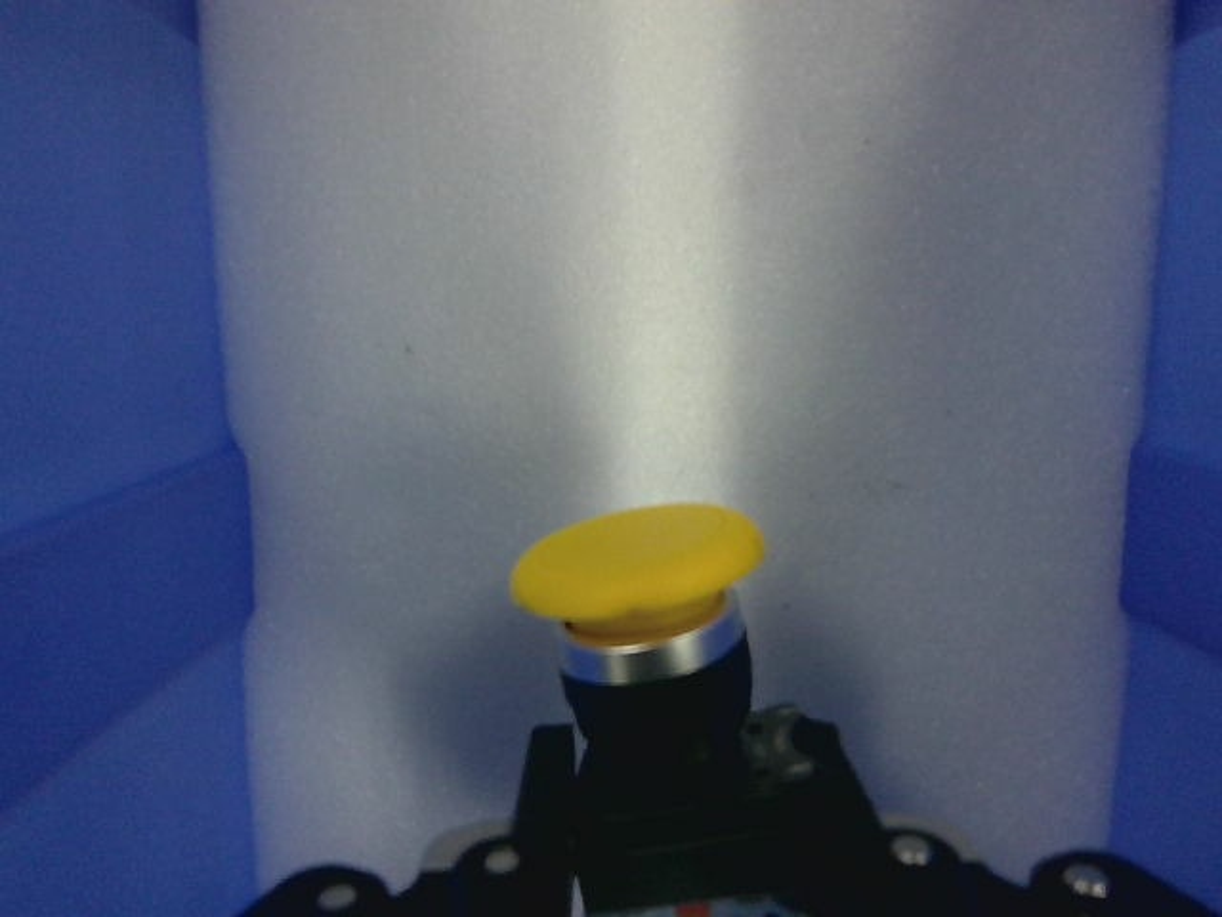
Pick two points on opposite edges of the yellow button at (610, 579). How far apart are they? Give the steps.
Actual span: about 4.2 cm
Edge pixels: (515, 599), (764, 549)
Span in pixels = sqrt((764 - 515)^2 + (599 - 549)^2) = 254 px
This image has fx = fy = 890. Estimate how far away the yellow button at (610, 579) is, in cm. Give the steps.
Depth = focal length * actual span / span in pixels = 890 * 4.2 / 254 = 14.7 cm
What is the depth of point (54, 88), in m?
0.116
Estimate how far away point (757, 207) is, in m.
0.165
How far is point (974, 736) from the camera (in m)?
0.182
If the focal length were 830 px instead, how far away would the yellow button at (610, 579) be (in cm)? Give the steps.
Depth = focal length * actual span / span in pixels = 830 * 4.2 / 254 = 13.7 cm
